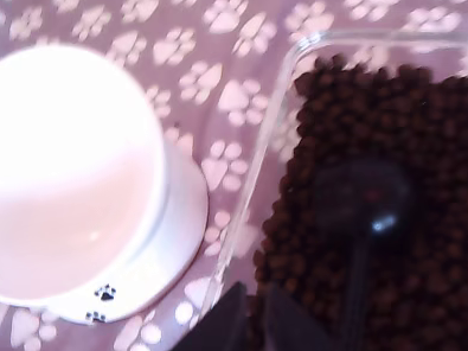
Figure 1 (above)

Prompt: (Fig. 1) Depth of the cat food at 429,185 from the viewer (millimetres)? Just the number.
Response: 237

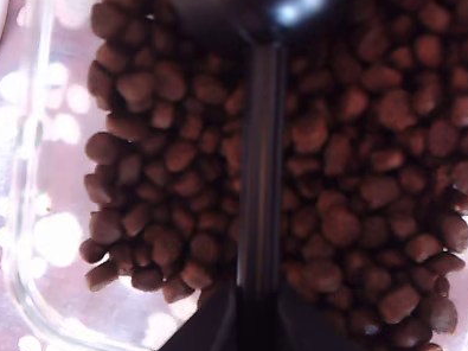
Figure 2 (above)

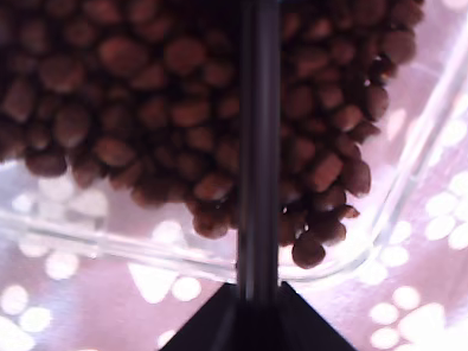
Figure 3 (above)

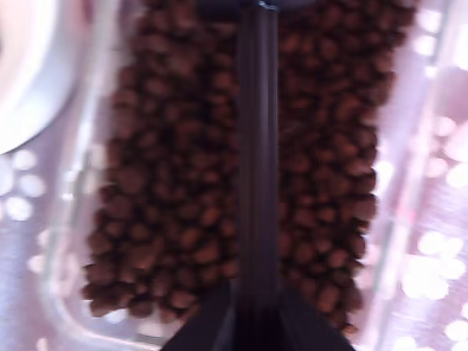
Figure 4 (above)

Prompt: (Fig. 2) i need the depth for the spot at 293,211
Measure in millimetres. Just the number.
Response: 146

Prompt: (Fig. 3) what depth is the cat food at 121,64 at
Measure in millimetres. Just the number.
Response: 130

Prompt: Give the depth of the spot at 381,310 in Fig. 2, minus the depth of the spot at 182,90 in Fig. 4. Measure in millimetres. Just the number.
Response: -71

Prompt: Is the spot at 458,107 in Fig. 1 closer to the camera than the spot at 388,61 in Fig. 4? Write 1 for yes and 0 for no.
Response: 0

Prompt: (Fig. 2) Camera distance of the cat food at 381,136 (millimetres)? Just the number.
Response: 135

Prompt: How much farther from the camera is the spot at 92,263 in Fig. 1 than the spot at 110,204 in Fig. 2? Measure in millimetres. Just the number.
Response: 103

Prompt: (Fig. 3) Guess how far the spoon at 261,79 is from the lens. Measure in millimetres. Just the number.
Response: 117

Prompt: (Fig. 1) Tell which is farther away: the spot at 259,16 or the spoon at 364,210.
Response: spot at 259,16

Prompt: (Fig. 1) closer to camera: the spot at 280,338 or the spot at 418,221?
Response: spot at 280,338

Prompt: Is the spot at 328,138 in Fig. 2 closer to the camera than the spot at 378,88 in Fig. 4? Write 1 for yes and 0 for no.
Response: 1

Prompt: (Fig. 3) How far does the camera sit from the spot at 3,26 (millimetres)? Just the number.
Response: 121

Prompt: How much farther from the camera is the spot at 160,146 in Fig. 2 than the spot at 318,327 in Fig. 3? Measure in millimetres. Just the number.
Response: 46

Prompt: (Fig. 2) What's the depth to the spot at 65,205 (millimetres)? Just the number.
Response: 197

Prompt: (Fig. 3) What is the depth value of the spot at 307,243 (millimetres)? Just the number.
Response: 135

